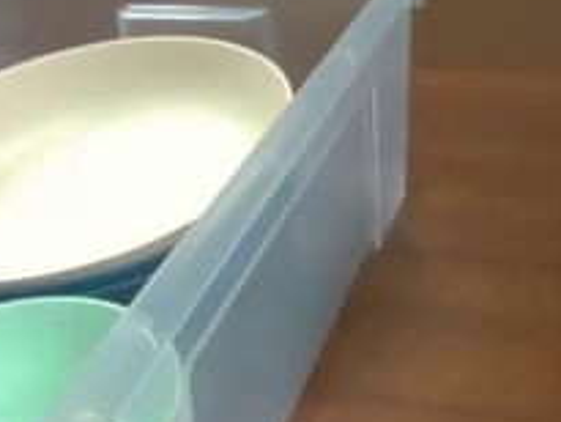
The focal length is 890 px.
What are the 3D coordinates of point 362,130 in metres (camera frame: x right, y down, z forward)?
(0.036, -0.034, 0.377)

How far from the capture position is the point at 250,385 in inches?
11.46

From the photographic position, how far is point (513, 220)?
44.5 centimetres

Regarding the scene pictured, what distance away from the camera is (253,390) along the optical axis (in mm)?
296

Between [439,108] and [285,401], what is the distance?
0.933 feet

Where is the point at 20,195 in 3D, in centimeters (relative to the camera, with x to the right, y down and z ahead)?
(-12.6, -0.8, 47.1)

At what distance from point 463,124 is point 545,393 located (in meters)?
0.238

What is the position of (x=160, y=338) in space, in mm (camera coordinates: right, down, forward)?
(-26, 28, 207)

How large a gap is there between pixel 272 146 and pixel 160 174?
200 mm

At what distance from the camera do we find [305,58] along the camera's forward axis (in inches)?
18.88

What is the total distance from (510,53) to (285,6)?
20.7 cm

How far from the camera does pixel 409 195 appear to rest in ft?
1.569

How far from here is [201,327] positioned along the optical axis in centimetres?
23.4

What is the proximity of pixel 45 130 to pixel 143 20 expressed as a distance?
7.9 centimetres

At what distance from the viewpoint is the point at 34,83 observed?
0.502 metres

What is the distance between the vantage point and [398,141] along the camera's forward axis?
0.447 metres

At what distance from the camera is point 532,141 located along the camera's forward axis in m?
0.513
